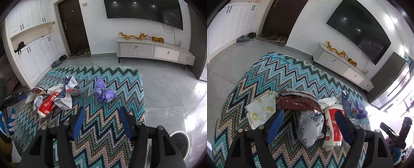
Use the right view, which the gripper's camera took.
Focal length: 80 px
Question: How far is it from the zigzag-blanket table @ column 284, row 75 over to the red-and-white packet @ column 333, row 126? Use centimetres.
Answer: 20.7cm

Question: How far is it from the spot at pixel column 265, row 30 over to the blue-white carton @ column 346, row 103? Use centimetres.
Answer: 243.2cm

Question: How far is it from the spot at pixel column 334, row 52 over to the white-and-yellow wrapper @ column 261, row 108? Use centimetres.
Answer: 140.8cm

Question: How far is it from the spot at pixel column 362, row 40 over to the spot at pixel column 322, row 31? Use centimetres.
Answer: 83.6cm

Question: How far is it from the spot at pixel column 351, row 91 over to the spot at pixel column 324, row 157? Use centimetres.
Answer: 35.8cm

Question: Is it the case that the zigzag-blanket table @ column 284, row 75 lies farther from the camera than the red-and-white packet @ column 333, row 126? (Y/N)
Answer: Y

